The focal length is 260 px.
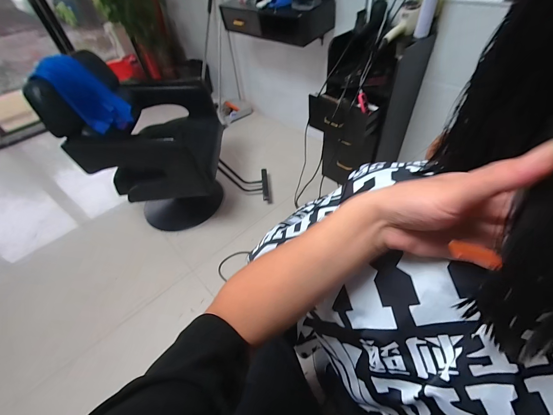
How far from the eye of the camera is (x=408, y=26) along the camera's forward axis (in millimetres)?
1009

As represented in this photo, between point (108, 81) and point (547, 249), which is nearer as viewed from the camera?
point (547, 249)

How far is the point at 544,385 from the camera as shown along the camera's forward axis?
20.7 centimetres

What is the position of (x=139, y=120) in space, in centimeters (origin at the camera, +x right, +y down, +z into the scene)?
(-73.6, -46.9, 137.7)

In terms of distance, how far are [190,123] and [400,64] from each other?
2.912 ft

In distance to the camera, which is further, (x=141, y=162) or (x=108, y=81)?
(x=141, y=162)

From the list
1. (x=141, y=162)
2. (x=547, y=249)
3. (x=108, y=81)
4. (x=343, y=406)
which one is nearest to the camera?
(x=547, y=249)

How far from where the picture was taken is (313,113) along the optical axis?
1.23 meters

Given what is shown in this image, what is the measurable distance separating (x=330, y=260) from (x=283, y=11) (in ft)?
4.71

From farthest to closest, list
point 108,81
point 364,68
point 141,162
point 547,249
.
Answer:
point 141,162
point 108,81
point 364,68
point 547,249

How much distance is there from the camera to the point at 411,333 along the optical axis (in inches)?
10.23

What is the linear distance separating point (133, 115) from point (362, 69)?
3.739 feet

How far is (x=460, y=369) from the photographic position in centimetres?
22.8

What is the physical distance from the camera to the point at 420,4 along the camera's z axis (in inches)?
38.01

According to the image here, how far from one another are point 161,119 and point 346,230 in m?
1.51

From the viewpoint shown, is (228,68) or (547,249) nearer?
(547,249)

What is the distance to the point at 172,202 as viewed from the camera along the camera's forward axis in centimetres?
143.5

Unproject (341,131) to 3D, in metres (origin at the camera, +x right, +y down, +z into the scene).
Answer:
(0.297, -0.345, 1.172)

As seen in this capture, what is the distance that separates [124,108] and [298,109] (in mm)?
1404

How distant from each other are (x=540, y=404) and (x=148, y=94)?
1653 mm

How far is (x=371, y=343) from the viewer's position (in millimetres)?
291

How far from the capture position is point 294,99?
2192 mm

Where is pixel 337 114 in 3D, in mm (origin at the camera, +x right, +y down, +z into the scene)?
(269, -409, 1130)
